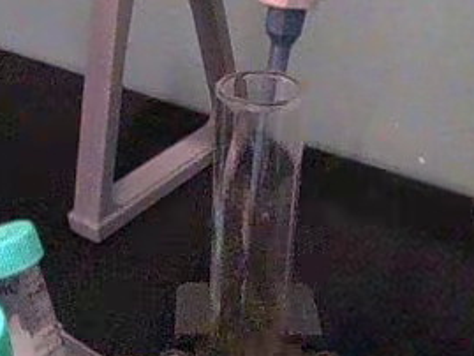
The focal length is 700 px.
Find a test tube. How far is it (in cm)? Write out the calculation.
Location: (258, 154)
Opposite edges: (212, 257), (292, 259)
Apparent size = sqrt((292 - 212)**2 + (259 - 257)**2) = 80 px
Real size ~ 1.5 cm
Distance from the camera = focal length * real size / apparent size = 700 * 1.5 / 80 = 13.1 cm
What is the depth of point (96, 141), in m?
0.414
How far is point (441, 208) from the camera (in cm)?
44.0
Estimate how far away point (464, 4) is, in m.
0.418
